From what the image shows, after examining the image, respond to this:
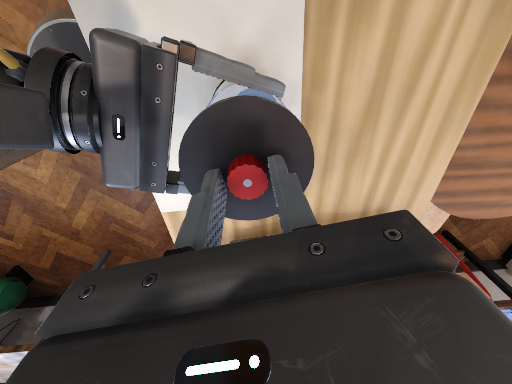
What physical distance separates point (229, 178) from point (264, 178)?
23 millimetres

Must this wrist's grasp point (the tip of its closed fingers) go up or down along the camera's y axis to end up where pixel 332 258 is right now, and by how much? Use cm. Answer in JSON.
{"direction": "down", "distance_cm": 3.1}

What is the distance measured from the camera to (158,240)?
1709mm

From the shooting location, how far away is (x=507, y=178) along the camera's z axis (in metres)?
0.60

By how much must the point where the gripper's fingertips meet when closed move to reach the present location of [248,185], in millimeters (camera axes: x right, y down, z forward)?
(2, 9, -10)

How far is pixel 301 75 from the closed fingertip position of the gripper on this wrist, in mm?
247

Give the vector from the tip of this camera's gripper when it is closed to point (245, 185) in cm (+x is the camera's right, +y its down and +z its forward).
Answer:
(0.0, 0.9, -1.0)

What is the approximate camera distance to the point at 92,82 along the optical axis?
5.30 inches

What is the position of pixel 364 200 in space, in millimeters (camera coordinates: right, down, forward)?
(246, 19, 475)

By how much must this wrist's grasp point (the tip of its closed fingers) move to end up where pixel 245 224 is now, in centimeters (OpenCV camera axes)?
(-1.8, 9.1, 34.8)

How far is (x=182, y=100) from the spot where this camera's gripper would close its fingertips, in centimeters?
24.9

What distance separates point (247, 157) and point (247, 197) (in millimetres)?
28

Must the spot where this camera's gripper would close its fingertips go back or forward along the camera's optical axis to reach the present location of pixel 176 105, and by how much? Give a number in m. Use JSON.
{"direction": "forward", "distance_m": 0.184}

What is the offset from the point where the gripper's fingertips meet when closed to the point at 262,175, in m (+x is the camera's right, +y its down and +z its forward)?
(0.011, 0.002, -0.014)

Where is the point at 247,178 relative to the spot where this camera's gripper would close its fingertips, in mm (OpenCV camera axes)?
(1, 4, -13)

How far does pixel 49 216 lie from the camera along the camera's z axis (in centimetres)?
152.7

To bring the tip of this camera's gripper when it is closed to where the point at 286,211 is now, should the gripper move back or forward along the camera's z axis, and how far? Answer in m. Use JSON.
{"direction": "back", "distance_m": 0.058}

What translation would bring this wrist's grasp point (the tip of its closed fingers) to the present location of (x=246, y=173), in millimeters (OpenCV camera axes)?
(1, 1, -15)

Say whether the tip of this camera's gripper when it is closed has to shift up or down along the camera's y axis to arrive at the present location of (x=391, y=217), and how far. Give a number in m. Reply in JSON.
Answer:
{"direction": "down", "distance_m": 0.020}

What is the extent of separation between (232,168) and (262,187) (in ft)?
0.08
